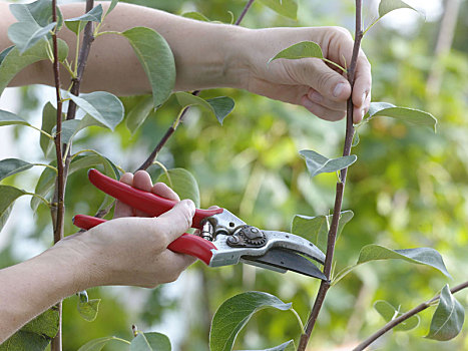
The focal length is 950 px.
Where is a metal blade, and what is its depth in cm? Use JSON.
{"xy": [285, 263], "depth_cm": 83.0}
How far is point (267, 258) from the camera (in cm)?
83.1
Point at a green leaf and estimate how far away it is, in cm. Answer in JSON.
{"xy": [405, 256], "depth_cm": 77.1}
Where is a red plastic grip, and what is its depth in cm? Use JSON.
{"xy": [175, 246], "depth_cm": 78.8}
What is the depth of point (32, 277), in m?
0.708
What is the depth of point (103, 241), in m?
0.739
